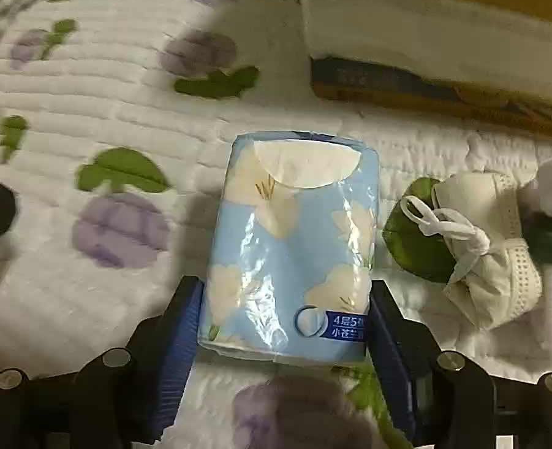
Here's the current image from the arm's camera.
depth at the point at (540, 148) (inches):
6.2
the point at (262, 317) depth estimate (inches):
4.3
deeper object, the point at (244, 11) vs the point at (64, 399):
point at (244, 11)
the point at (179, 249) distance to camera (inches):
6.0
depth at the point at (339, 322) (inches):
4.2
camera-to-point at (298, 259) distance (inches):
4.5
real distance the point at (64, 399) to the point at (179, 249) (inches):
3.5
